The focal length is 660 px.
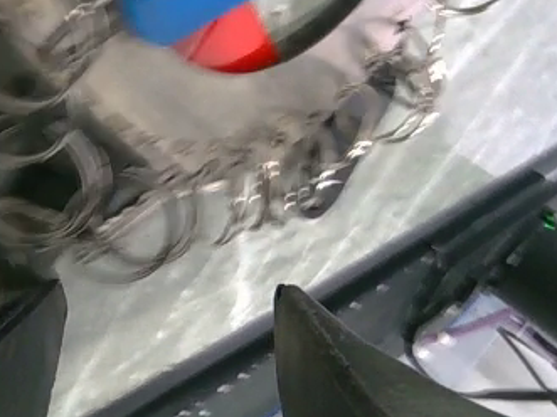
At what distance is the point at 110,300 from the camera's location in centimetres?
16.5

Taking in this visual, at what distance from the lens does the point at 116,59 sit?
0.364 ft

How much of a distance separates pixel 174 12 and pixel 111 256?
70mm

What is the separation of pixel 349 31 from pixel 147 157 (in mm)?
64

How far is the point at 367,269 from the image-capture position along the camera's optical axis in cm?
31.3

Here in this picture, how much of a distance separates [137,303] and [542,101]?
0.235 m

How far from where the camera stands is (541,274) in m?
0.418

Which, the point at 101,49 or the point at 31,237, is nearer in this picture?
the point at 101,49

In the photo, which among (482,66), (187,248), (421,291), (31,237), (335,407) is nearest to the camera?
(335,407)

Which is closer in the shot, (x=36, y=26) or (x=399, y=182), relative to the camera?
(x=36, y=26)

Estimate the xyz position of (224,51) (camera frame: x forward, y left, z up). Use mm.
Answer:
(130, 11, 31)

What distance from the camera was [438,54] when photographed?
212 mm

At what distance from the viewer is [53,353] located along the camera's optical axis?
0.142m

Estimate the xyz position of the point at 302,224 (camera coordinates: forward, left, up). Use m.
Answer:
(0.220, -0.007, -0.005)

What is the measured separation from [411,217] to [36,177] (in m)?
0.206

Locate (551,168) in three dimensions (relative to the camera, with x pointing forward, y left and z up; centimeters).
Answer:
(42.8, -16.5, 2.4)

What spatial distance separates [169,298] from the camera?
0.187m

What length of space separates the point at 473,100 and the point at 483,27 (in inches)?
1.65

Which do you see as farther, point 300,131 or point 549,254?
point 549,254

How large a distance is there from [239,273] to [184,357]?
3.8 cm

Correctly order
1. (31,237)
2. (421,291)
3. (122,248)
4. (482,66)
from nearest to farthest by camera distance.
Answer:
(31,237) → (122,248) → (482,66) → (421,291)

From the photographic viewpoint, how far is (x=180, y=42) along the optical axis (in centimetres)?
12.0

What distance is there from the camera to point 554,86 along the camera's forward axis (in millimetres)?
326
